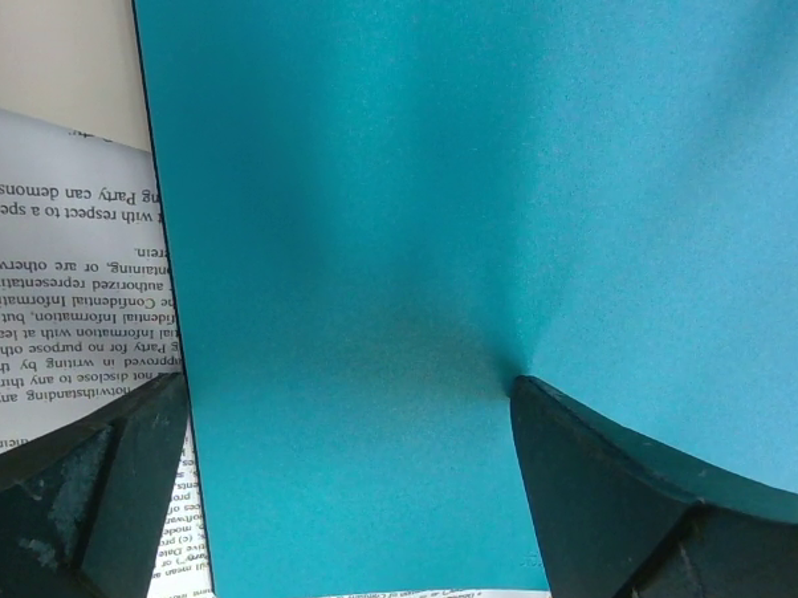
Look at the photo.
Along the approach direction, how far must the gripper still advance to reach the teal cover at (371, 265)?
1.4 centimeters in the pointing direction.
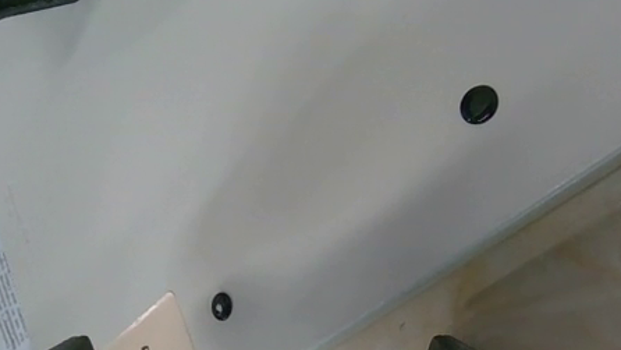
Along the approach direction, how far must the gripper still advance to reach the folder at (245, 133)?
6.5 centimeters in the pointing direction.
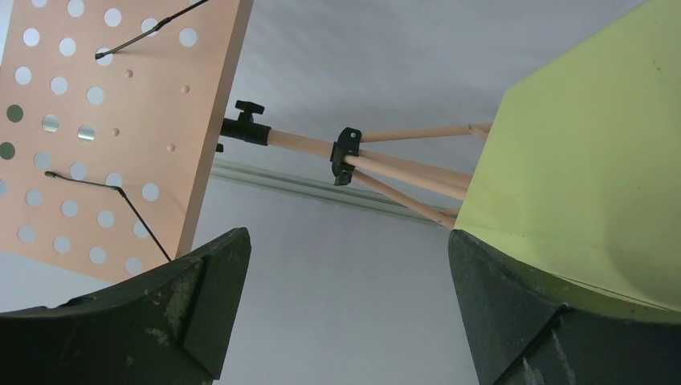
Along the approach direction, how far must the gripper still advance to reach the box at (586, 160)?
3.7 centimeters in the pointing direction.
